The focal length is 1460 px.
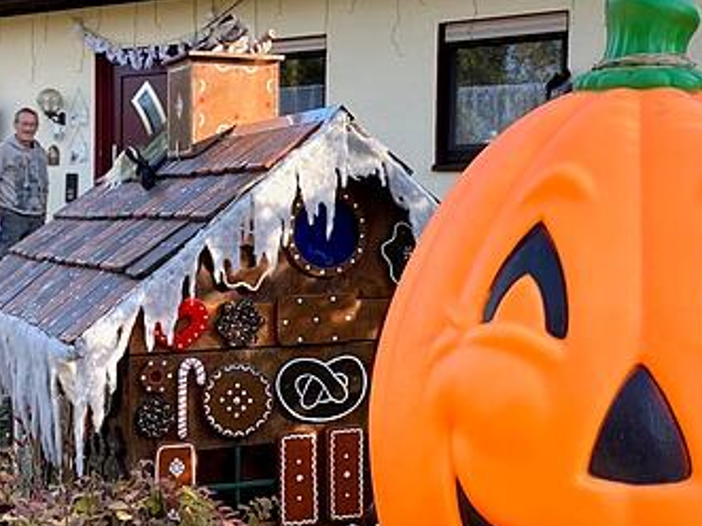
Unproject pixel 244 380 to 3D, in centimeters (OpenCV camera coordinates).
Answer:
(-33, 37, 459)

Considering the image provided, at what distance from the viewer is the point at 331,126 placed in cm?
445

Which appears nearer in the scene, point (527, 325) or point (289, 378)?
point (527, 325)

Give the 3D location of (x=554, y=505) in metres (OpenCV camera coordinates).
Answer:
(0.29, 0.35, 2.11)

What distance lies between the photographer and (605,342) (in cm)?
212

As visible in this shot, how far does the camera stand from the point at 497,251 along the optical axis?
2.27 m

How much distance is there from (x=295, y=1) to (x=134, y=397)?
592cm

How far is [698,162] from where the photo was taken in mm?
2202

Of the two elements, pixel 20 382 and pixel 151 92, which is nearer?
pixel 20 382

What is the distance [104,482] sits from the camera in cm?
431

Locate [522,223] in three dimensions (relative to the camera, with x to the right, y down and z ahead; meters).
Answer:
(0.26, -0.06, 2.26)

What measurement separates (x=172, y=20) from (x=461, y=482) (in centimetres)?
882

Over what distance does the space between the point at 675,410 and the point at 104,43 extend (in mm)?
9431

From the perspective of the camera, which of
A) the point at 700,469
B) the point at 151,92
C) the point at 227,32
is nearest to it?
the point at 700,469

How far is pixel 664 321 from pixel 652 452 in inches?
7.4

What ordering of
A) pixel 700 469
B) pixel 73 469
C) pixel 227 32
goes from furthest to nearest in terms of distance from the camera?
1. pixel 227 32
2. pixel 73 469
3. pixel 700 469

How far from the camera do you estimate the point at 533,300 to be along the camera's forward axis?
7.22 feet

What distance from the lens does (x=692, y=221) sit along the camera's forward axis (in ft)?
7.07

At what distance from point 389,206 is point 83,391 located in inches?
51.7

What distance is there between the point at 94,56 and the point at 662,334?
31.3 ft

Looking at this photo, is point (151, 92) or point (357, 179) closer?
point (357, 179)

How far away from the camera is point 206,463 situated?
4.69 meters

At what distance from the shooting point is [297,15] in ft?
32.6
